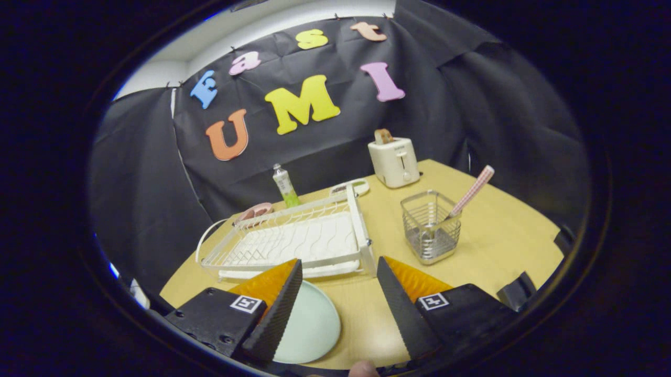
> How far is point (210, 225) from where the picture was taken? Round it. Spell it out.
ninety-two centimetres
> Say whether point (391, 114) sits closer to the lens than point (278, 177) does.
no
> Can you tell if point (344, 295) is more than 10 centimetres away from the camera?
yes
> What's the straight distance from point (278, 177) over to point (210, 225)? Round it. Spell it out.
eighty-three centimetres
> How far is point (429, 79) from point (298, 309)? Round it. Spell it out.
one hundred twenty centimetres
